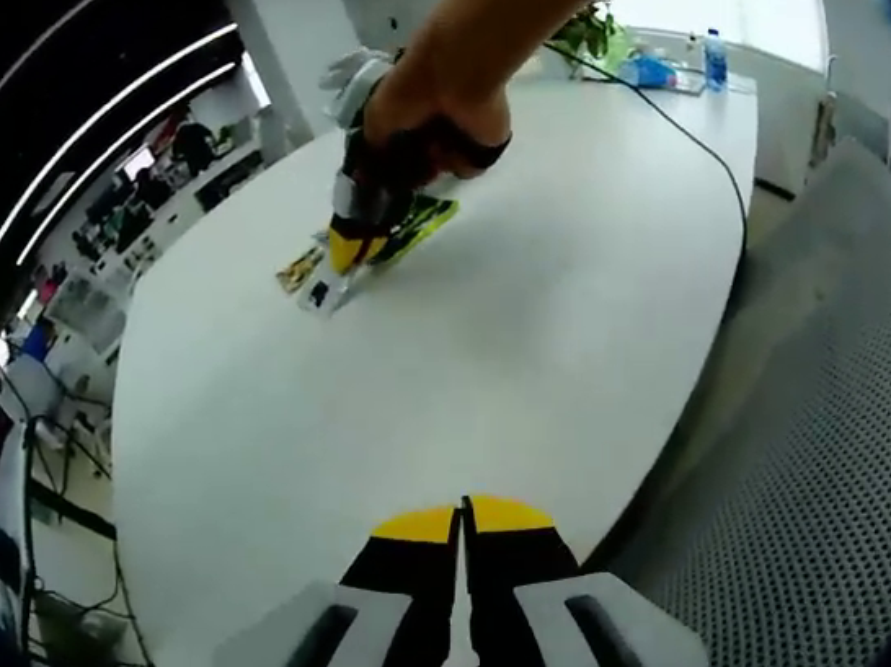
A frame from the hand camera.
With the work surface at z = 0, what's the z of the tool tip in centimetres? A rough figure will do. 6cm
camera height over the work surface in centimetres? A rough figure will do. 18cm
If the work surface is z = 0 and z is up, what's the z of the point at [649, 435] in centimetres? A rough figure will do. 0cm
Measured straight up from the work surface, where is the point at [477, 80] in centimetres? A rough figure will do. 15cm
